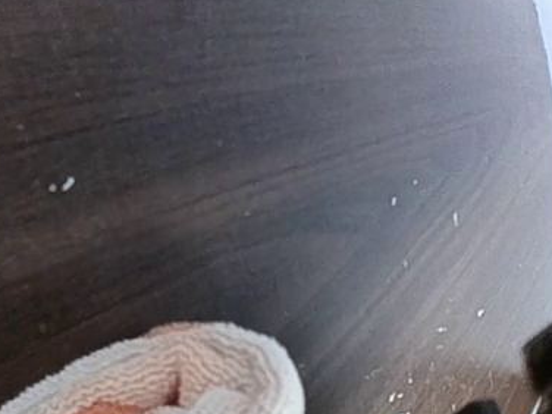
From the lens, point (213, 6) is about 4.9 inches away.
From the lens, point (423, 269) is about 8.2 inches away.
From the lens, point (175, 372) is about 3.3 inches away.
From the lens, point (112, 112) is about 3.9 inches away.
From the lens, point (222, 335) is about 3.4 inches away.
From the lens, point (8, 175) is about 3.2 inches away.
The camera sees point (348, 44) at a depth of 6.7 inches.
Point (348, 44) lies at a distance from point (8, 175) of about 5.0 inches.
